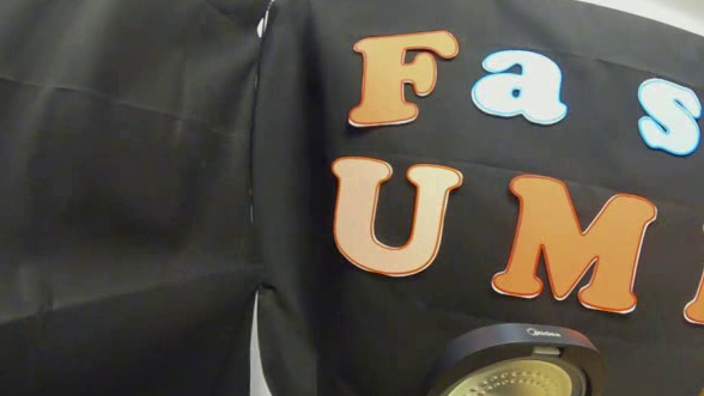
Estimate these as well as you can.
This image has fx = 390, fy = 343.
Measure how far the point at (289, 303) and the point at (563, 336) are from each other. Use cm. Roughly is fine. It comes to 85 centimetres.
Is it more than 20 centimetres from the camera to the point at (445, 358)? yes
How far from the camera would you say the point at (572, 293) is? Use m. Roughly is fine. I'd say 0.75 metres.
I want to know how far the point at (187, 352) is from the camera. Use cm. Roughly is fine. The point at (187, 352) sits about 76 centimetres away.
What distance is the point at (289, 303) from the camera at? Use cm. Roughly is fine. Around 105 centimetres.
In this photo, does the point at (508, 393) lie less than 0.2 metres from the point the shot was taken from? no
